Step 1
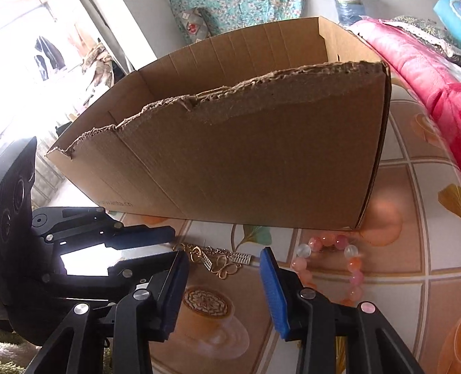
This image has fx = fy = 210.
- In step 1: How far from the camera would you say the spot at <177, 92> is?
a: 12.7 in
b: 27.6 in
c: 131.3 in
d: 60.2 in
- a
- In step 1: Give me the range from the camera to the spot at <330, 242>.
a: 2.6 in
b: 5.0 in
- b
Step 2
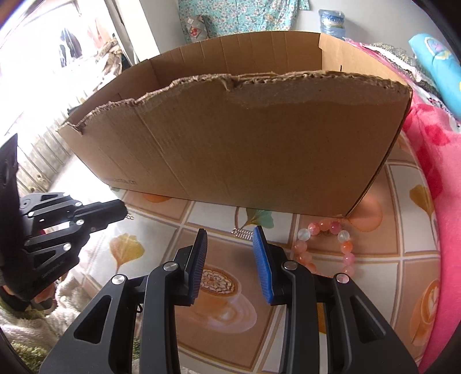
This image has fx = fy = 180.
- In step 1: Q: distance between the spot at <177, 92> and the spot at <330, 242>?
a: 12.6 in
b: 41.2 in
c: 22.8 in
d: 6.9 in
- a
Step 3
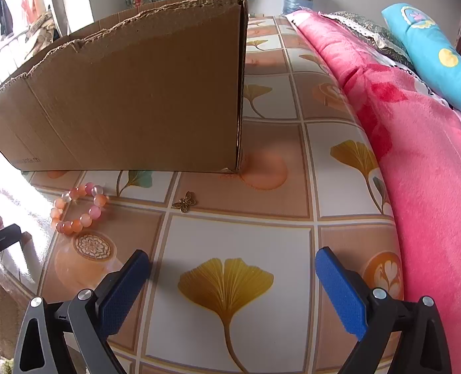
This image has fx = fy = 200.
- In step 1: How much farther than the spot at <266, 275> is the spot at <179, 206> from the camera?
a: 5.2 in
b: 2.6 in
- b
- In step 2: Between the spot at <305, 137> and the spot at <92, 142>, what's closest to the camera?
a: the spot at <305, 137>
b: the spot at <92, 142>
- a
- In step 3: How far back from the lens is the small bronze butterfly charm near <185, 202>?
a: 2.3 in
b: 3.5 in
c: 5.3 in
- c
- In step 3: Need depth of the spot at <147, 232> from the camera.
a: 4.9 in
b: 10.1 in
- a
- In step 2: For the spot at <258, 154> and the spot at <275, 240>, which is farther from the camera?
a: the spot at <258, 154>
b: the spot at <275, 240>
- b
